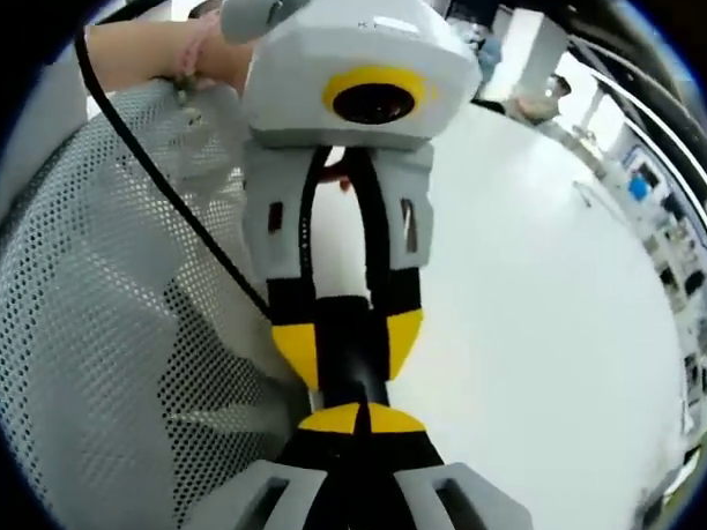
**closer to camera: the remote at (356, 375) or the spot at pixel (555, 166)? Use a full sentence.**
Of the remote at (356, 375) and the spot at pixel (555, 166), the camera is closer to the remote at (356, 375).

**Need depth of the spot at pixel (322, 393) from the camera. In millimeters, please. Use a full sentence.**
The spot at pixel (322, 393) appears at a camera distance of 124 mm.

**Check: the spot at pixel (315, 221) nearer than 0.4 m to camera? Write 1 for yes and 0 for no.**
1

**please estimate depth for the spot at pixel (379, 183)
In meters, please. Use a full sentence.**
From the viewpoint of this photo, the spot at pixel (379, 183) is 0.103 m away.

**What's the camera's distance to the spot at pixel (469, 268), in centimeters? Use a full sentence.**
The range from the camera to the spot at pixel (469, 268) is 19.3 cm.

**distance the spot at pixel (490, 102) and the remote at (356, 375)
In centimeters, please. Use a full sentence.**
A straight line from the spot at pixel (490, 102) to the remote at (356, 375) would be 236.7 cm long.

